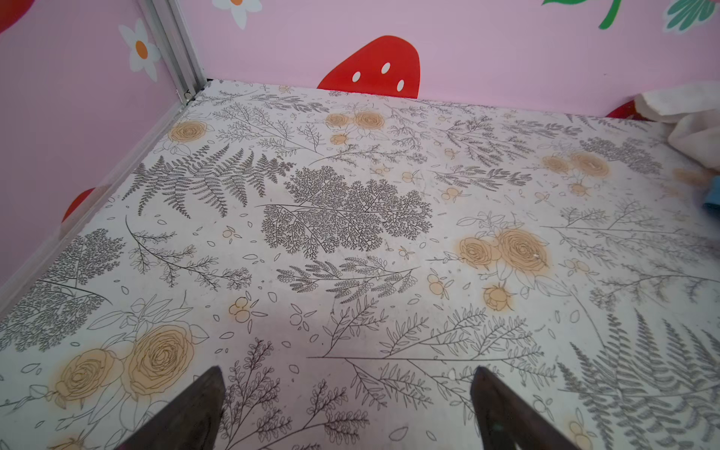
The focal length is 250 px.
What depth does the camera see the spot at (133, 168) at? -> 26.0 cm
Which is more close to camera, the spot at (83, 360) or the spot at (100, 149)? -> The spot at (83, 360)
Estimate depth: the spot at (607, 275). -> 20.1 cm
depth from camera for the spot at (400, 26) -> 32.8 cm
How far from the spot at (607, 275) is the spot at (148, 309)? -> 34.9 cm
